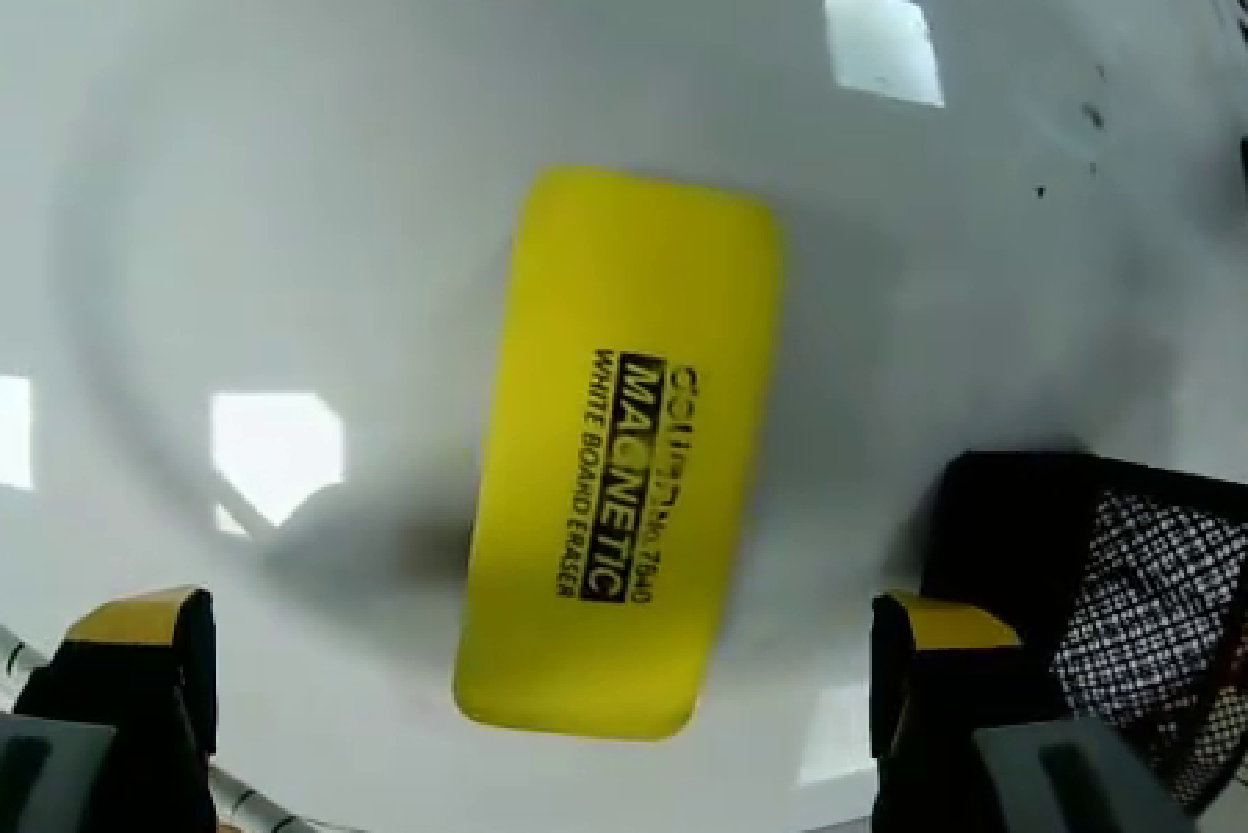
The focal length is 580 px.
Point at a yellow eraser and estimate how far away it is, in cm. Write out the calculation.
Position in the image: (643, 311)
Edges: (492, 439), (749, 476)
Apparent size = sqrt((749 - 492)**2 + (476 - 439)**2) = 260 px
True size ~ 4.7 cm
Depth = focal length * true size / apparent size = 580 * 4.7 / 260 = 10.5 cm
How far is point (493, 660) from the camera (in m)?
0.099
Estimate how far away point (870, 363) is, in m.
0.125
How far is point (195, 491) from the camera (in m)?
0.128
